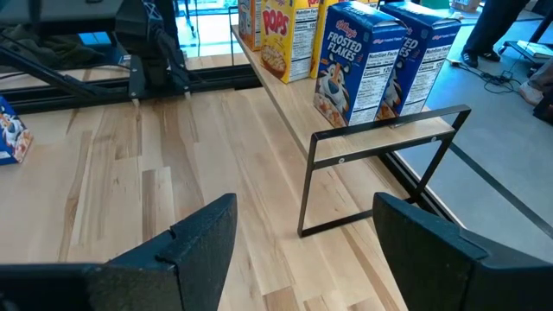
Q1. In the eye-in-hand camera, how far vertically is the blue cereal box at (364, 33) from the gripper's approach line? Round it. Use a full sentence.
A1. Viewed through the wrist-mounted camera, the blue cereal box at (364, 33) is displaced vertically from the gripper's boresight by 3in up.

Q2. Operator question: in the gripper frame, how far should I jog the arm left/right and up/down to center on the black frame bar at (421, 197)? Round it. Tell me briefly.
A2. It's 8in right and 6in down in the gripper's frame.

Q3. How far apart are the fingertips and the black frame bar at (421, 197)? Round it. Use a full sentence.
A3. Right now, the black frame bar at (421, 197) is 16in from the gripper tips.

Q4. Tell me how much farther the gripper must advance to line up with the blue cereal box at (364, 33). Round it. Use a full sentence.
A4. Looking down the gripper's axis, the fingertips are behind the blue cereal box at (364, 33) by 7in.

